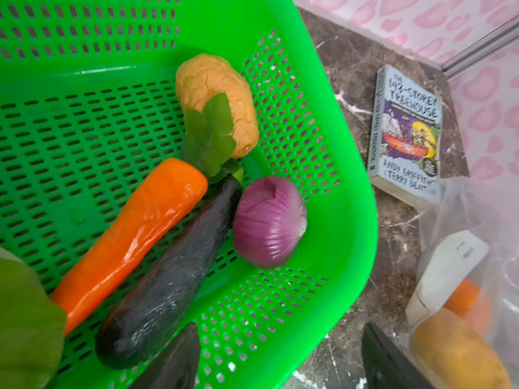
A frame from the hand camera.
<question>Estimate how far the green basket located at [357, 219] sits to the left or right of the gripper tips.</question>
<answer>Right 2.5 inches</answer>
<question>how much further forward from fingertips to the green basket located at [357, 219]</question>
<answer>Around 3.7 inches</answer>
